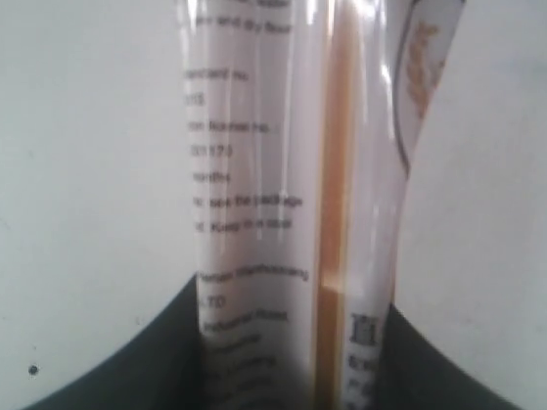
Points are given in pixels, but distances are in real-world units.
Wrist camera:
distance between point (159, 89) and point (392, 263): 16.2 centimetres
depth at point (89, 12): 27.4 centimetres
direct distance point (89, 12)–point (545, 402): 32.8 centimetres
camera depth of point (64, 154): 26.3 centimetres
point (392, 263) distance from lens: 26.3 centimetres
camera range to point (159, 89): 27.1 centimetres
